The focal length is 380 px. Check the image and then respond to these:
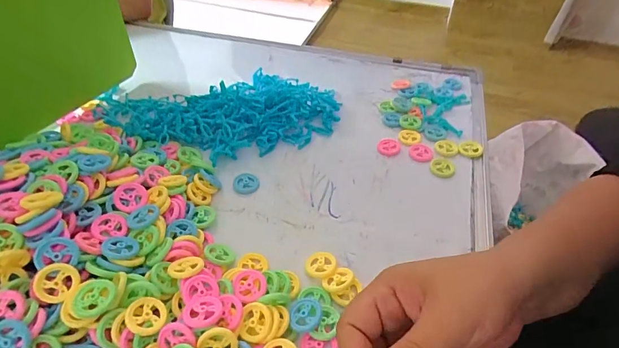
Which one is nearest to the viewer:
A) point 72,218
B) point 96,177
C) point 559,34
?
point 72,218

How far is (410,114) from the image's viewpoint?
540 mm

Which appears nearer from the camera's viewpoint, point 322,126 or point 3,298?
point 3,298

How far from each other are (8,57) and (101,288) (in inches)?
19.98

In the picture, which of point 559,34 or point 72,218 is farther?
point 559,34

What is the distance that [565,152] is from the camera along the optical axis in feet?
2.356

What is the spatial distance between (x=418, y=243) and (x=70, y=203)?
33.4 cm

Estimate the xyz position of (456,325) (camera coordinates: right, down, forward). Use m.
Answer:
(0.081, 0.084, 0.208)

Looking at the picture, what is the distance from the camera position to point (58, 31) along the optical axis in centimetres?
57.1

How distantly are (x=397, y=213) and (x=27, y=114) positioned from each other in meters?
0.634

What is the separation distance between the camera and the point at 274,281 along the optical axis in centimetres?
33.6

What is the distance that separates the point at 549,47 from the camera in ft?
5.987

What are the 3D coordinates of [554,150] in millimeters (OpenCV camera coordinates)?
(473, -45, 726)

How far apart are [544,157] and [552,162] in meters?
0.017

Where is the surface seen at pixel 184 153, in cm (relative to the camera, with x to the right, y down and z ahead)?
(-15.6, -2.6, 47.0)

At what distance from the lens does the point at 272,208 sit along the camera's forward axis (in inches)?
16.36

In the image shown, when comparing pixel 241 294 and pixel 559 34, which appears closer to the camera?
pixel 241 294

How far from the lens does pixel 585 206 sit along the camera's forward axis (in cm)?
30.2

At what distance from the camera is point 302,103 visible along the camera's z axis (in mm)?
526

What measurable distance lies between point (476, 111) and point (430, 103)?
2.59 inches

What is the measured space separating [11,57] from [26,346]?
51.6 centimetres

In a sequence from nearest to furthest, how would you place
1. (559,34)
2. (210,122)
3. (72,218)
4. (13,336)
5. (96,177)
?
(13,336) → (72,218) → (96,177) → (210,122) → (559,34)

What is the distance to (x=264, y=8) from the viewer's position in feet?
8.660
